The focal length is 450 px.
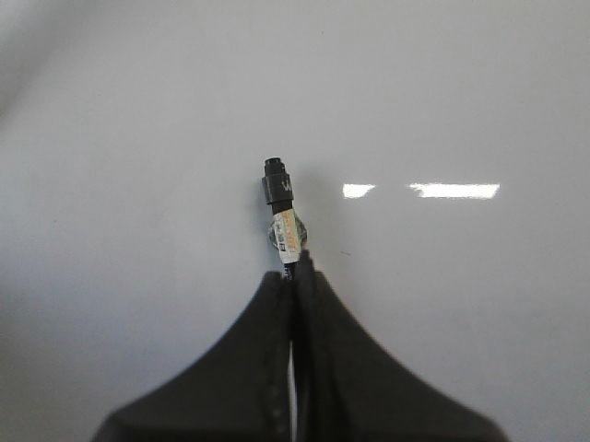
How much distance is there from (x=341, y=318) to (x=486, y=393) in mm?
309

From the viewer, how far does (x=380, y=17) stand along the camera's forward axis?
37.8 centimetres

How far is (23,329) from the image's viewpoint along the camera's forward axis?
366mm

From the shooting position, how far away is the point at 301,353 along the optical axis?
9.8cm

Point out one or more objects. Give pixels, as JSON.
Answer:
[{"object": "marker", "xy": [284, 217]}]

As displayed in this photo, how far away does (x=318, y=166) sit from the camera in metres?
0.367

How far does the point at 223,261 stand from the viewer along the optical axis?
0.362 meters

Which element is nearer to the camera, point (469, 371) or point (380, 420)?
point (380, 420)

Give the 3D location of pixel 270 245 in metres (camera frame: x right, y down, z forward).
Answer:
(-0.020, 0.036, 0.362)

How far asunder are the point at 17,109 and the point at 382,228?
0.320 m

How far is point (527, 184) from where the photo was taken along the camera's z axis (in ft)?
1.175

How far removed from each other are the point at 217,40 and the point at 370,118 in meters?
0.144

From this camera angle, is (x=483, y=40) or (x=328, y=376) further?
(x=483, y=40)

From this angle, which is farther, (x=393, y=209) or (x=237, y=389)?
(x=393, y=209)

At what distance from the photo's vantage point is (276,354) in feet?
0.262

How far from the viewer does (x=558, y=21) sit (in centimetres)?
37.1

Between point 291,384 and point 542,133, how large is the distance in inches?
13.67

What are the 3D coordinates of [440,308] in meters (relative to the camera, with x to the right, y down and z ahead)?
(0.112, 0.084, 0.352)
